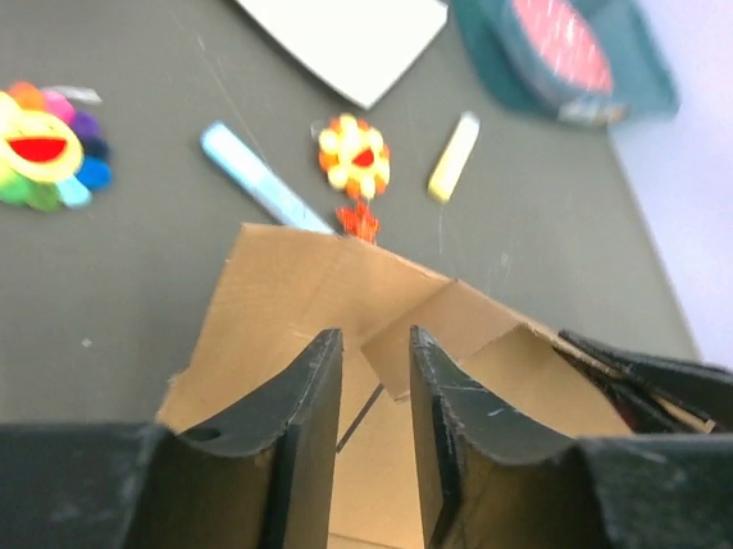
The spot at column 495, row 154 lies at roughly 55.0 centimetres from the camera.
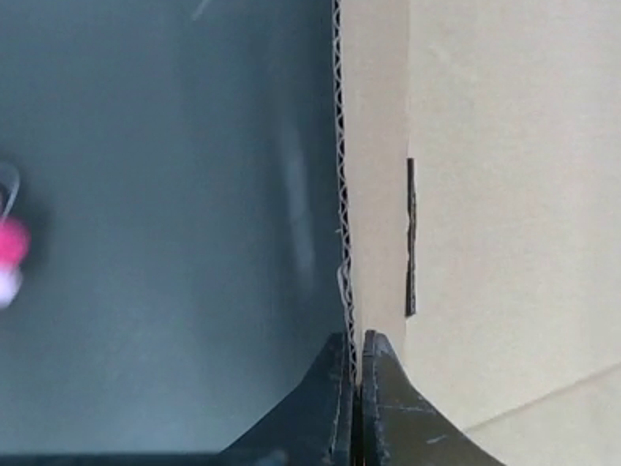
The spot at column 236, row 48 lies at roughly 24.8 centimetres from the camera.
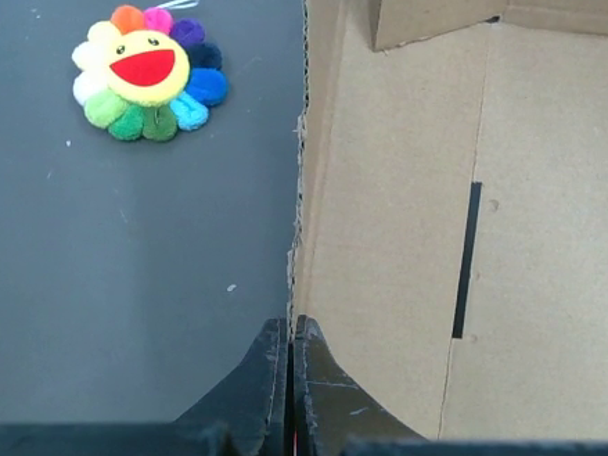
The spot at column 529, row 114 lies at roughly 21.6 centimetres from the camera.
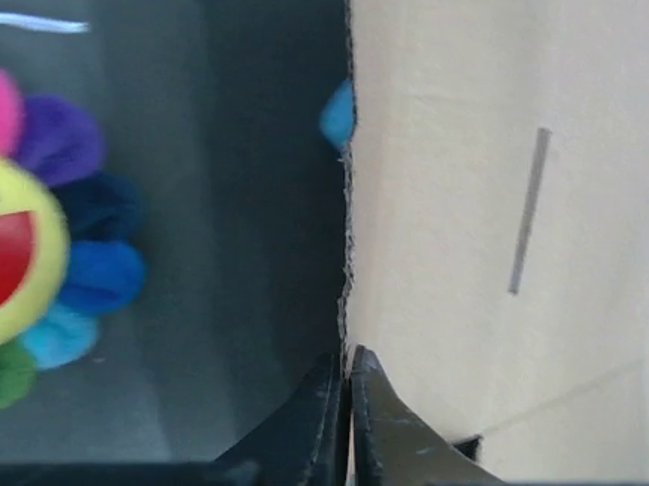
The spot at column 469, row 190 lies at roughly 20.6 centimetres from the camera.
